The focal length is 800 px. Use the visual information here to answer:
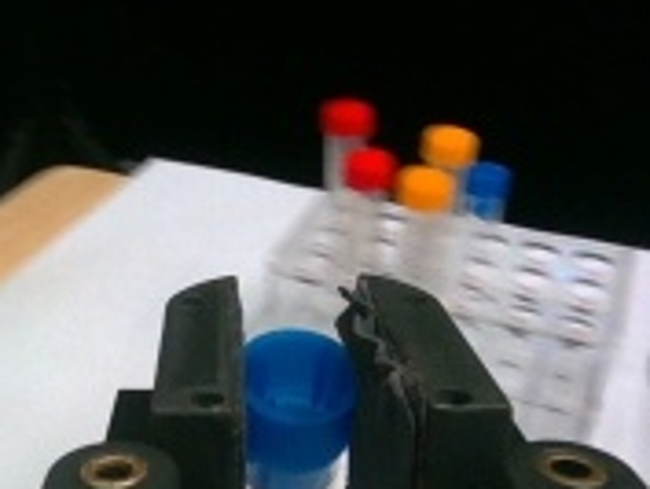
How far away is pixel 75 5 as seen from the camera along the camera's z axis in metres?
1.33

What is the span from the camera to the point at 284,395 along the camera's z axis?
9.8 cm

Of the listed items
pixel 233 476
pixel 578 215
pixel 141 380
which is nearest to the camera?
pixel 233 476

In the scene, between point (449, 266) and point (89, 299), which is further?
point (89, 299)

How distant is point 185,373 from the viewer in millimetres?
81

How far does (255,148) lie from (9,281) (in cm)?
81.4

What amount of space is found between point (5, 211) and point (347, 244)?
0.35 m

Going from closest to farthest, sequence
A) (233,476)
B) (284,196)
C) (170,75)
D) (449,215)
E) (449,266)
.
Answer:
1. (233,476)
2. (449,215)
3. (449,266)
4. (284,196)
5. (170,75)

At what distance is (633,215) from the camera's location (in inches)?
39.33

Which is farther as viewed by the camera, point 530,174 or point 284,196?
point 530,174

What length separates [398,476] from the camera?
7.9cm

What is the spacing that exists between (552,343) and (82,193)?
40.8 cm

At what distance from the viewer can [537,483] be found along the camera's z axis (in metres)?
0.07

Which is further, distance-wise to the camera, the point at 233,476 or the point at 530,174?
the point at 530,174

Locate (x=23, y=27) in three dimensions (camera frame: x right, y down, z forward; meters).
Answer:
(-0.521, -0.374, 1.359)

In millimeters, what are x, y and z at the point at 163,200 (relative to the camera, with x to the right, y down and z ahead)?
(-119, -32, 578)

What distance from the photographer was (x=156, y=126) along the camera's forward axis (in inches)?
53.90

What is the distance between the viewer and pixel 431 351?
0.09m

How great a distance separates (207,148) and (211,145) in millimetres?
11

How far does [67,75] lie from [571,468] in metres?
1.48

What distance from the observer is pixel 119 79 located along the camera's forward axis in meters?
1.36

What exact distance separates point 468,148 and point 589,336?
0.322ft

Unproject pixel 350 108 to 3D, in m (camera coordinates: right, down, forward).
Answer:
(0.011, -0.064, 0.394)
